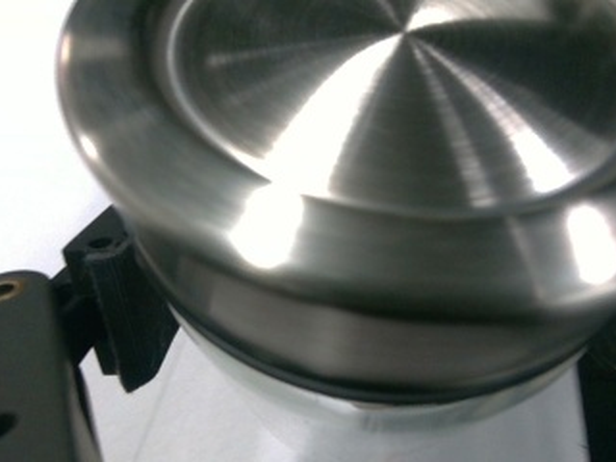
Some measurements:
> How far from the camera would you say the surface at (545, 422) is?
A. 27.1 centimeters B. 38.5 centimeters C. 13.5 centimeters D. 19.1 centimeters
D
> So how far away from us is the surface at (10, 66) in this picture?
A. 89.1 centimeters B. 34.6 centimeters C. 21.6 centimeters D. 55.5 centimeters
B
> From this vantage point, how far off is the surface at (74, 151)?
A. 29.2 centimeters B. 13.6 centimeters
A
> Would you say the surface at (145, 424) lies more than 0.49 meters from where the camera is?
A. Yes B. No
B
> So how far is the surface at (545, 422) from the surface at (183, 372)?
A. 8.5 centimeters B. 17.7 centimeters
B
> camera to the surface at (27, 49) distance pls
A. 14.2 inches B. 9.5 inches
A
